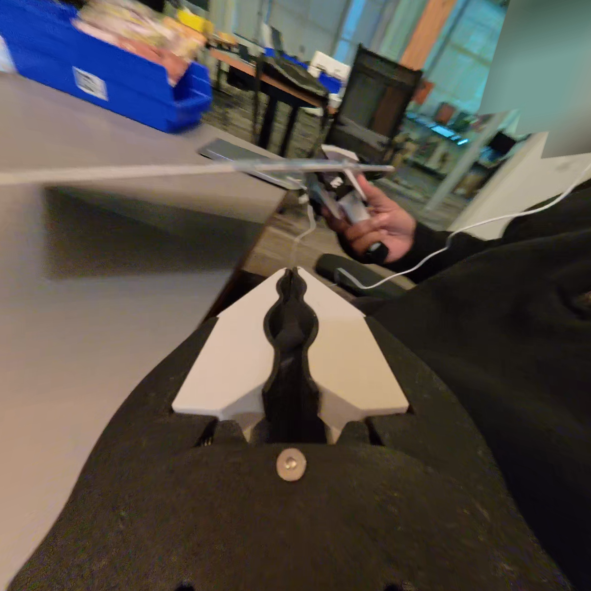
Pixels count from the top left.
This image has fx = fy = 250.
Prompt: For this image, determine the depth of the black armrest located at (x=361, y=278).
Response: 46.3 centimetres

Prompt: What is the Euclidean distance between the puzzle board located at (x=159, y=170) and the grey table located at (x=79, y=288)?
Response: 21.5 centimetres

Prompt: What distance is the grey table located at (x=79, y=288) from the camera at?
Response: 19.9 centimetres

